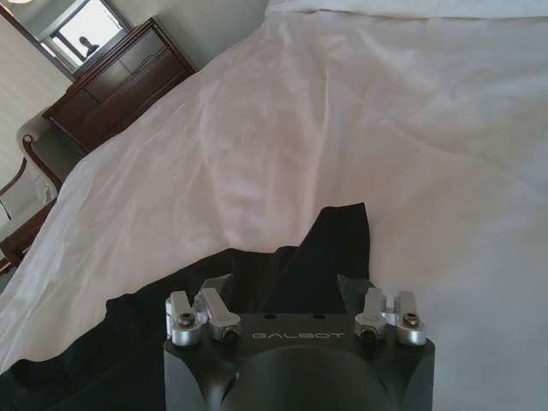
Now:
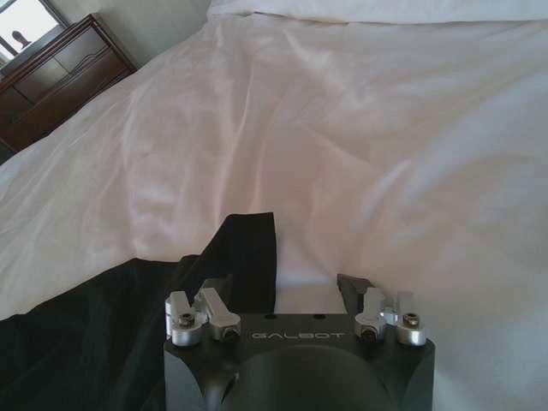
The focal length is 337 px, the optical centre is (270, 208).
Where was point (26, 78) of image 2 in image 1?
[96, 79]
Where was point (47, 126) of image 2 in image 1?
[112, 124]
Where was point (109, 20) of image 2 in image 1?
[167, 23]
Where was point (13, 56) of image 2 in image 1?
[81, 61]
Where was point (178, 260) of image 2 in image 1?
[274, 251]
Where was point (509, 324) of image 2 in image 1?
out of view
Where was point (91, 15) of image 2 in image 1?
[152, 18]
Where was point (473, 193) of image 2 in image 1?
out of view
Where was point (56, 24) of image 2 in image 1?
[120, 29]
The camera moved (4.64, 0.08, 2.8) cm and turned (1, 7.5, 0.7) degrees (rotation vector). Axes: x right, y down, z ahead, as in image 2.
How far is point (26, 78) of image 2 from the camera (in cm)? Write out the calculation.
Match in image 1: (96, 79)
Lens distortion: small
With the camera's turn undone = (96, 79) rotated by (-1, -7.5, -0.7) degrees = (35, 78)
Parallax in x = 35 - 26 = 9 px, too small to triangulate
Depth: about 236.5 cm
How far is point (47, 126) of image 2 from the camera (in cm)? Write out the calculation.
Match in image 1: (112, 124)
Lens distortion: small
With the camera's turn undone = (112, 124) rotated by (-1, -7.5, -0.7) degrees = (54, 127)
Parallax in x = 54 - 47 = 7 px, too small to triangulate
Depth: about 254.9 cm
